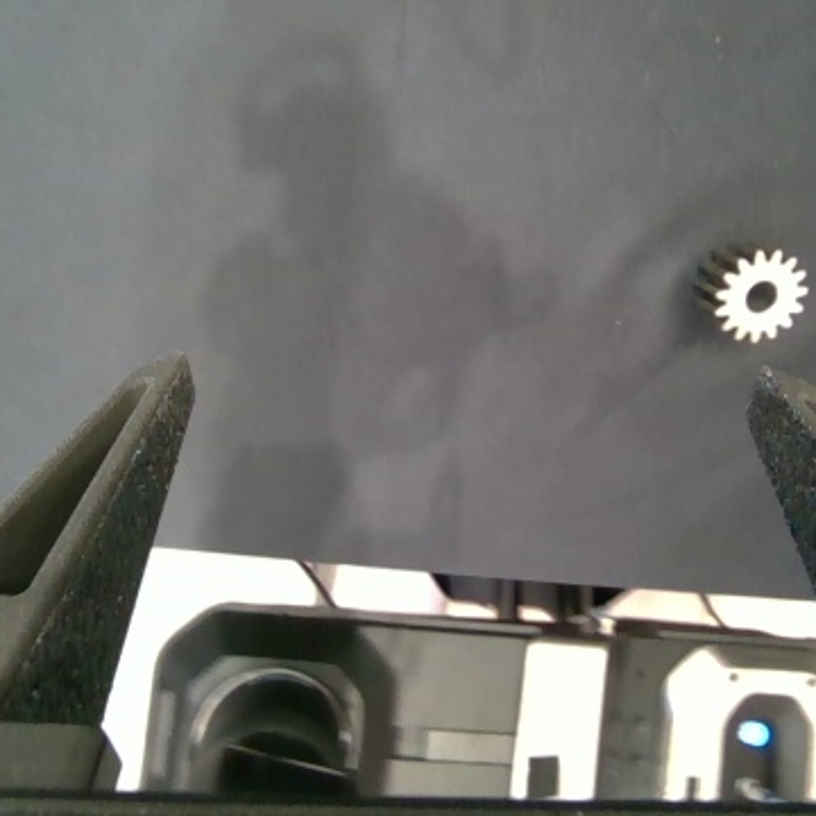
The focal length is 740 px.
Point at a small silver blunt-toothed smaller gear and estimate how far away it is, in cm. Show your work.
Location: (751, 291)
Opposite edges: (716, 251), (789, 325)
Size in pixels = √((789 - 716)² + (325 - 251)²) = 104 px
Actual size ≈ 4.7 cm
Distance = focal length × actual size / size in pixels = 740 × 4.7 / 104 = 33.4 cm
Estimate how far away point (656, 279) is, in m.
0.35
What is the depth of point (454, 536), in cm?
39.5
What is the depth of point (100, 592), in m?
0.09
